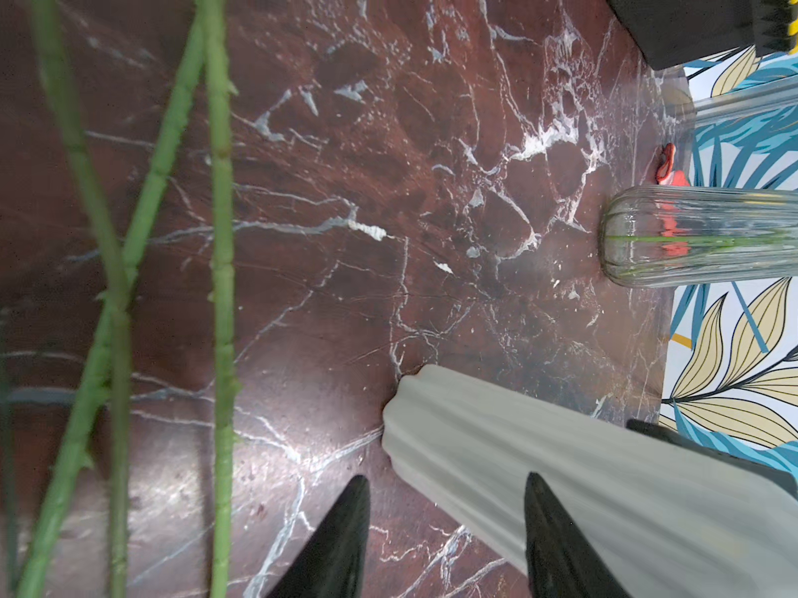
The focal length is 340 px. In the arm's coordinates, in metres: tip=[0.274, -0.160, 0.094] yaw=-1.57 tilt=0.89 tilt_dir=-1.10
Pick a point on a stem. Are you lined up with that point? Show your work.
Stem: at (89, 399)
Spot straight below the gripper: (315, 407)
Gap right in the picture ≈ -0.067 m
Gap up in the picture ≈ 0.024 m
Picture right, in the arm's axes = (cos(yaw), sin(yaw)) = (cos(-1.57), sin(-1.57)) = (0.001, -1.000)
Picture up, in the arm's axes = (-sin(yaw), cos(yaw)) = (1.000, 0.001)
Move = gap right × picture right + gap up × picture up = -0.067 × (0.001, -1.000) + 0.024 × (1.000, 0.001) = (0.024, 0.067) m
Target = tip + move = (0.274, -0.160) + (0.024, 0.067) = (0.298, -0.093) m
Length of the move = √(0.024² + 0.067²) = 0.071 m
Lined up (within 0.02 m)? 0.071 ≥ 0.02, so no
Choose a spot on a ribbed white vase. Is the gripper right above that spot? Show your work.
Ribbed white vase: at (691, 526)
Spot straight below the gripper: (315, 407)
Gap right in the picture ≈ 0.040 m
Gap up in the picture ≈ -0.007 m
Picture right, in the arm's axes = (cos(yaw), sin(yaw)) = (cos(-1.57), sin(-1.57)) = (0.001, -1.000)
Picture up, in the arm's axes = (-sin(yaw), cos(yaw)) = (1.000, 0.001)
Move = gap right × picture right + gap up × picture up = 0.040 × (0.001, -1.000) + (-0.007) × (1.000, 0.001) = (-0.007, -0.040) m
Target = tip + move = (0.274, -0.160) + (-0.007, -0.040) = (0.267, -0.200) m
Length of the move = √((-0.007)² + (-0.040)²) = 0.041 m
Lined up (within 0.02 m)? 0.041 ≥ 0.02, so no
